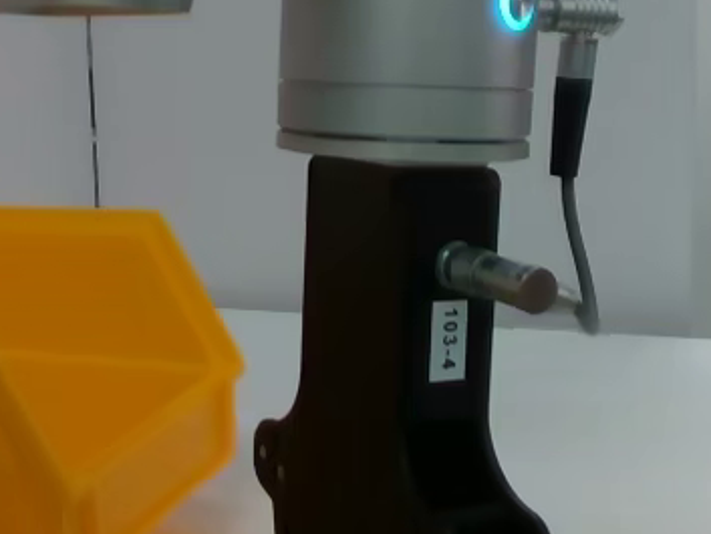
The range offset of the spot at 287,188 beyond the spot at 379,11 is 586 mm.
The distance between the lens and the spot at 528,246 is 800 mm.
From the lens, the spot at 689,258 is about 782 mm away.
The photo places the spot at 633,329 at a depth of 794 mm.
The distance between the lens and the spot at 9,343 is 502 mm.
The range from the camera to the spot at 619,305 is 794 mm.
